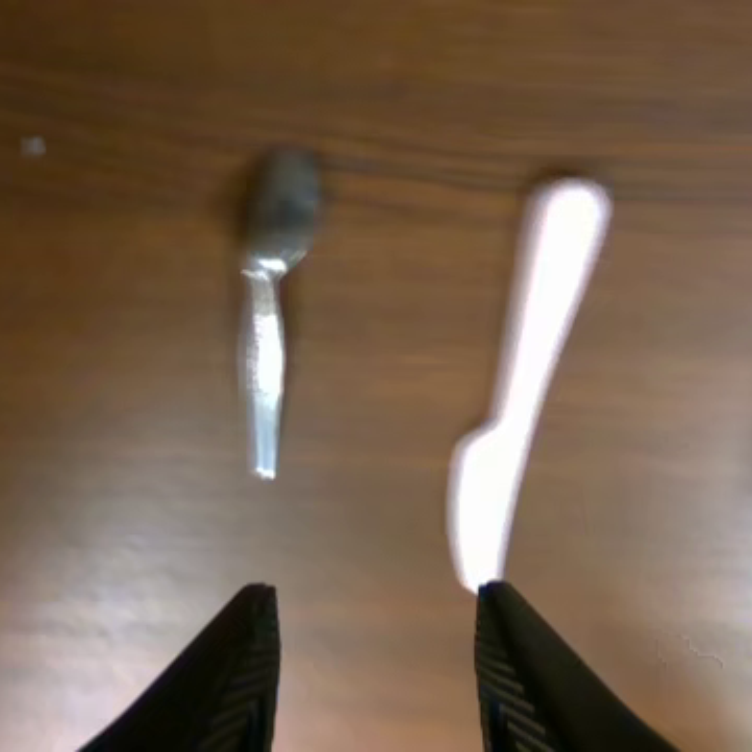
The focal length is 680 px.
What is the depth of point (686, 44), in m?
0.217
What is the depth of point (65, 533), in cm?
30.2
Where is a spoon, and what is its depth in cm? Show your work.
Location: (285, 201)
Opposite edges: (249, 423), (293, 151)
Span in pixels = √((293 - 249)² + (423 - 151)²) = 276 px
Physical span ≈ 10.7 cm
Distance from the camera = focal length × physical span / span in pixels = 680 × 10.7 / 276 = 26.4 cm
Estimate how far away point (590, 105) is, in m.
0.225
